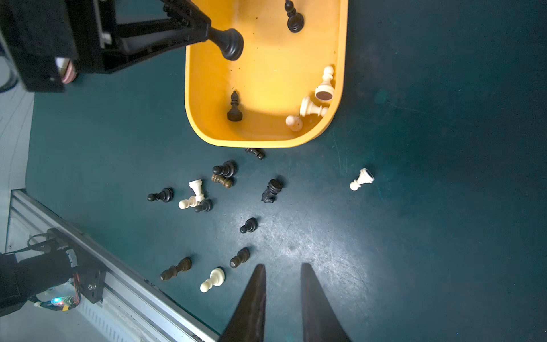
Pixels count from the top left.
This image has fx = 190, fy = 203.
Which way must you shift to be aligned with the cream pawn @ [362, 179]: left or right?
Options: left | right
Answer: right
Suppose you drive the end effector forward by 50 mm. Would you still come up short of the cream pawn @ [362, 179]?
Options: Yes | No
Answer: Yes
